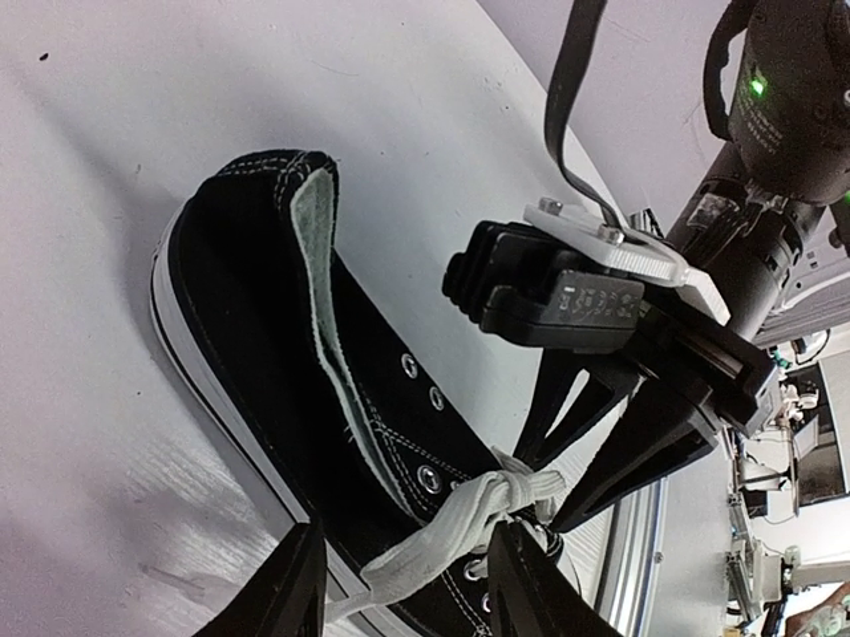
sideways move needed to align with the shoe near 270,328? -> left 40 mm
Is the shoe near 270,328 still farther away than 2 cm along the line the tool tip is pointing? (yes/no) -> yes
